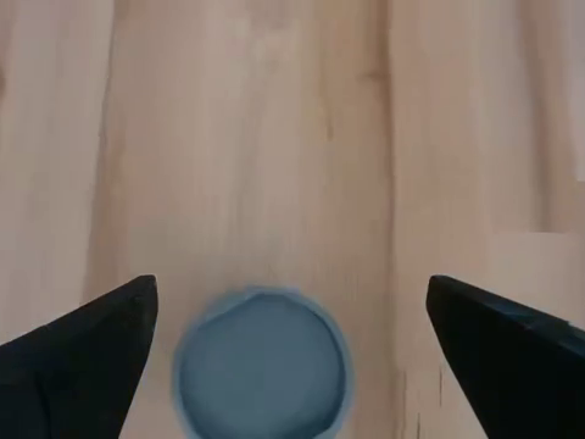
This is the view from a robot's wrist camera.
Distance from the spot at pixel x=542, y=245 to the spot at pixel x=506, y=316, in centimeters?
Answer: 14.0 centimeters
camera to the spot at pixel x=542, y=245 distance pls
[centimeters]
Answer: 19.8 centimeters
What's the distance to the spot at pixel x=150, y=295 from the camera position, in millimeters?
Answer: 96 millimeters
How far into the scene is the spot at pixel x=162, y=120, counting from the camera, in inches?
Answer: 7.2 inches
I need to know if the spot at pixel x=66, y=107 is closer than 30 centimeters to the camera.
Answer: yes
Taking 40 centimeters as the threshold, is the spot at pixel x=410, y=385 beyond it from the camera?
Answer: no
